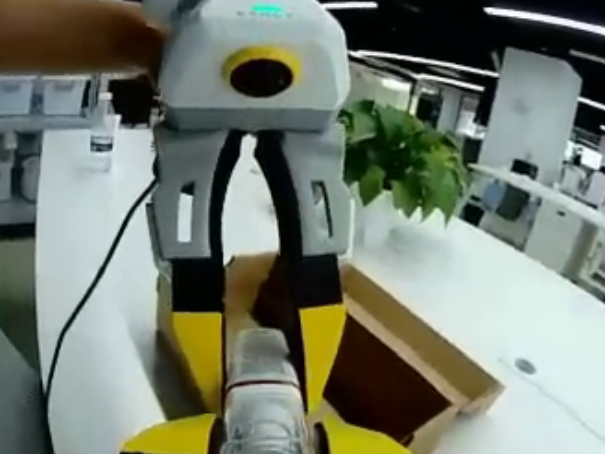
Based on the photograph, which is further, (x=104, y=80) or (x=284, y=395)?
(x=104, y=80)

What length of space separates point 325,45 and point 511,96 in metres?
6.149

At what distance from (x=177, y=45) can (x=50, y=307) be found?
416 mm

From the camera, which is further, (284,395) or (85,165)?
(85,165)

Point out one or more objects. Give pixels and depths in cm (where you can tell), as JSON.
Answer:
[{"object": "bottle", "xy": [266, 443], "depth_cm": 9.5}, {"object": "black cable", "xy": [87, 294]}, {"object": "potted plant", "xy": [406, 161], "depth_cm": 72.9}, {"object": "table", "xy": [545, 336], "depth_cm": 60.2}, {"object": "open brown shoe box", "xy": [425, 351], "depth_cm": 46.8}]

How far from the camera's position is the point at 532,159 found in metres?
4.939

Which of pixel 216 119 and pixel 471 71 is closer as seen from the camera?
pixel 216 119

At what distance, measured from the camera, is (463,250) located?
951 millimetres

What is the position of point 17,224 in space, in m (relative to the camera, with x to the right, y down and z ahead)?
(-1.838, -0.031, 2.044)

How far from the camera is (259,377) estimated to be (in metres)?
0.137

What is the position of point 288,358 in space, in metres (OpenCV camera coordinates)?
(-0.005, 0.056, 0.159)

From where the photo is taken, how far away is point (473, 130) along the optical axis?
561.8cm

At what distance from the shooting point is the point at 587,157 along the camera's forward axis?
4.995 metres

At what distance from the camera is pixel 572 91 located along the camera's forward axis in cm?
454.7

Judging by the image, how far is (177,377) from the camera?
0.363m

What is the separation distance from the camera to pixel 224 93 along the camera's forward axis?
0.459 feet

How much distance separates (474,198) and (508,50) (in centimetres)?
255.2

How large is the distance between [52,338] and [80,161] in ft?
2.569
